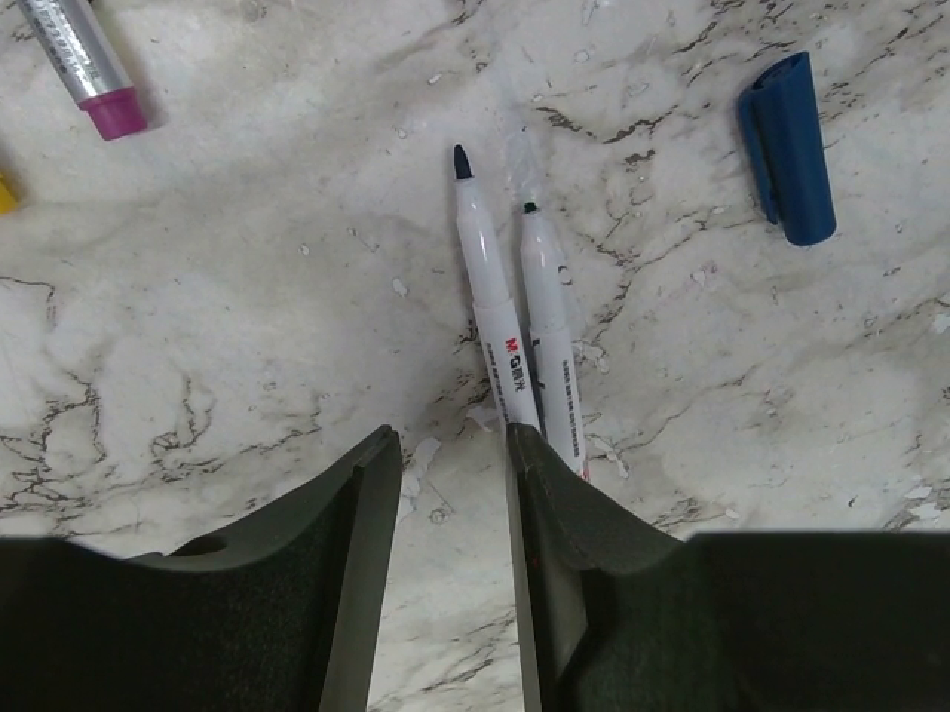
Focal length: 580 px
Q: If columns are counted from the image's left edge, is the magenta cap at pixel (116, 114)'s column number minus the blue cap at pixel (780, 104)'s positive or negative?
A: Negative.
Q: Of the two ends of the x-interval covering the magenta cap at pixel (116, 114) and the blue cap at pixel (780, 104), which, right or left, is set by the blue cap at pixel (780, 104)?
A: Right.
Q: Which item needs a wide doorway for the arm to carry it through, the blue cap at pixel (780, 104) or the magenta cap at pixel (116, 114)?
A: The blue cap.
